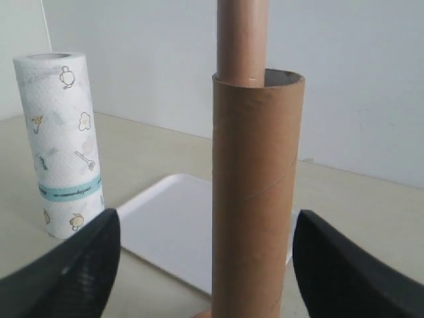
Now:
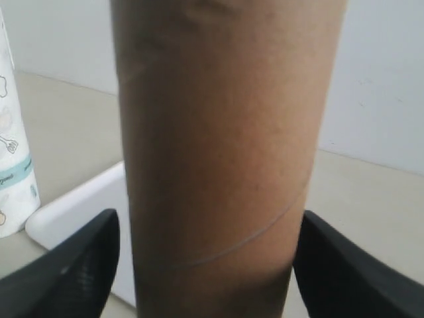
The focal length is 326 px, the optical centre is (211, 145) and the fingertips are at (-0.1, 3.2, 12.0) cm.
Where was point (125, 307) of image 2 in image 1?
[170, 278]
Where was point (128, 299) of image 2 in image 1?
[173, 272]
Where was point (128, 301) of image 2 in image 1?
[174, 274]
